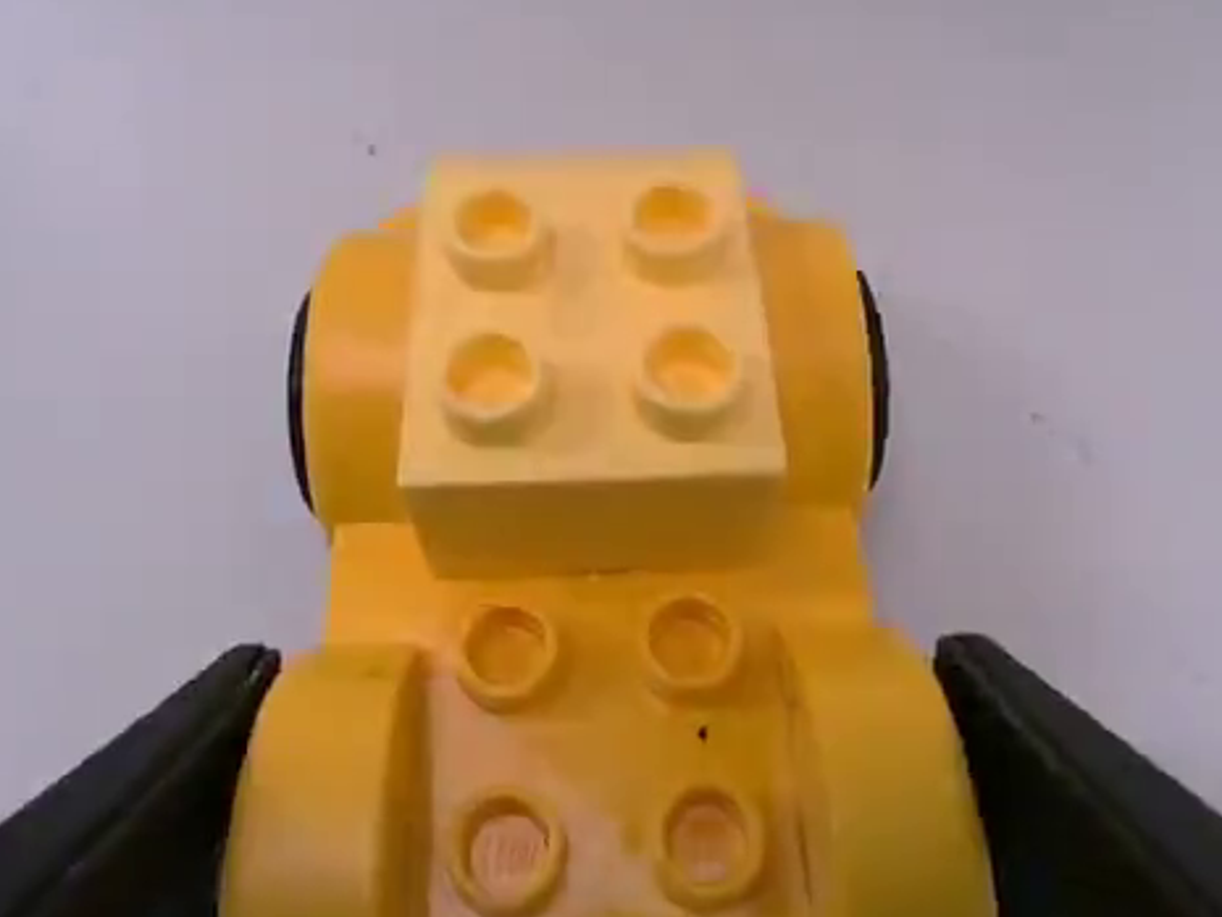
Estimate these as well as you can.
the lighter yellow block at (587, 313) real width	30 mm.
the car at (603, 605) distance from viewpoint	86 mm.
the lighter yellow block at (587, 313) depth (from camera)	87 mm.
